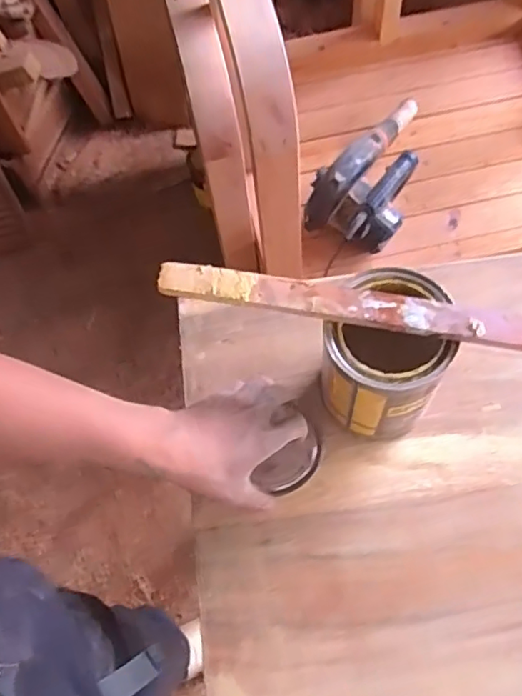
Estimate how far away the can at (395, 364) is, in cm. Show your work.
Edges: (389, 267), (389, 439)
Actual size ≈ 15.0 cm
Size in pixels = 439 − 267 = 172 px
Focal length ≈ 570 px
Depth = focal length × actual size / size in pixels = 570 × 15.0 / 172 = 49.7 cm
